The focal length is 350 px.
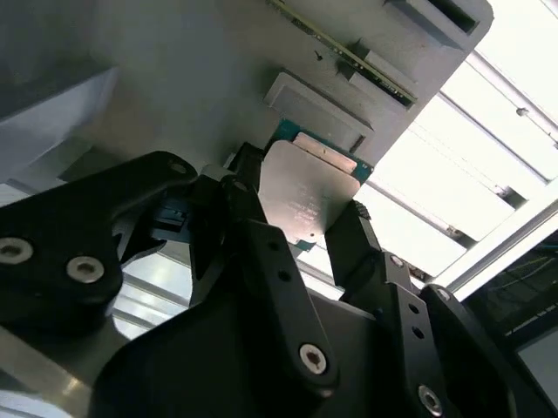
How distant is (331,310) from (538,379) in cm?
134.5

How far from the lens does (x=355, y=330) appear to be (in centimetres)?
8.6

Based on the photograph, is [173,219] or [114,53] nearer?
[173,219]

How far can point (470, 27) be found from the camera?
0.459 feet

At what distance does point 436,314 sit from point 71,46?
7.59 inches

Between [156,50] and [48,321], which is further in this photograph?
[156,50]

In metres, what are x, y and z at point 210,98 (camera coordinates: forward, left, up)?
(0.176, 0.034, 0.055)

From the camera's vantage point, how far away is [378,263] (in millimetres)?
122

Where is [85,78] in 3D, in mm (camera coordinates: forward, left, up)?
(146, 82, 55)

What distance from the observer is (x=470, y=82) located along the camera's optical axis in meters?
0.18

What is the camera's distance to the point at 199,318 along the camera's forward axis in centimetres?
7.1

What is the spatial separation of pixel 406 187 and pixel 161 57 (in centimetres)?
15.6

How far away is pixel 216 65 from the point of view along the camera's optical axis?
0.17 metres

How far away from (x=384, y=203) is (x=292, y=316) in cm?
16.3

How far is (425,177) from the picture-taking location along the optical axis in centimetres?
20.9

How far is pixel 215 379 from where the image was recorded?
61 millimetres

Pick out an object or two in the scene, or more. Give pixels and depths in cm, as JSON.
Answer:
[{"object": "cpu", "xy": [301, 186], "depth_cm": 14.8}]

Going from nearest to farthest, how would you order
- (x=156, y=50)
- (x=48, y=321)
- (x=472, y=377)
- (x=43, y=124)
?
(x=48, y=321) → (x=472, y=377) → (x=43, y=124) → (x=156, y=50)
